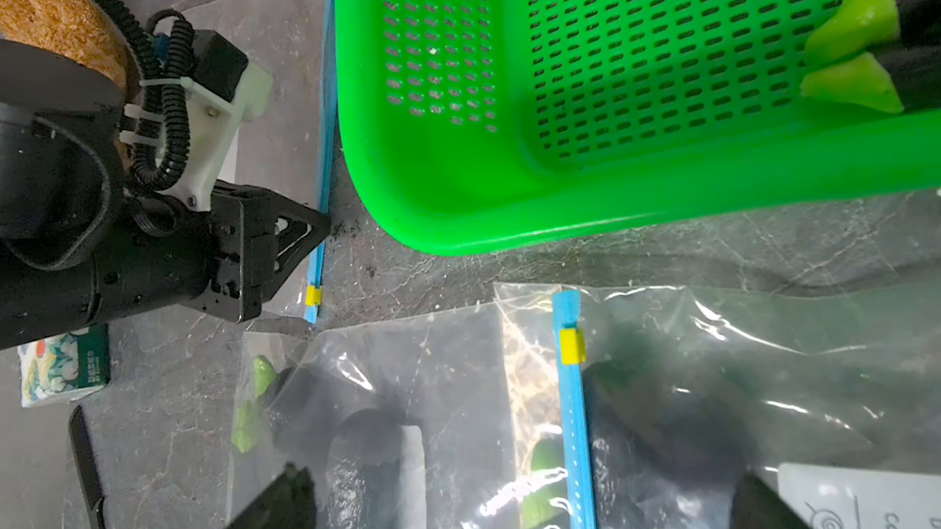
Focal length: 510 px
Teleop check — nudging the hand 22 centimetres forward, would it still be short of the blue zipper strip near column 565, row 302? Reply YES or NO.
NO
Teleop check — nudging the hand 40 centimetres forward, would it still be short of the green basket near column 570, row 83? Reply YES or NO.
NO
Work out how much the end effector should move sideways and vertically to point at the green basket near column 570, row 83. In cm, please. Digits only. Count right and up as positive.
(2.1, 2.1)
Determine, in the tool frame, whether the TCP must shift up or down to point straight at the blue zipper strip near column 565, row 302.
down
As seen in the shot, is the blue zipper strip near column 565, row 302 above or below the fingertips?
above
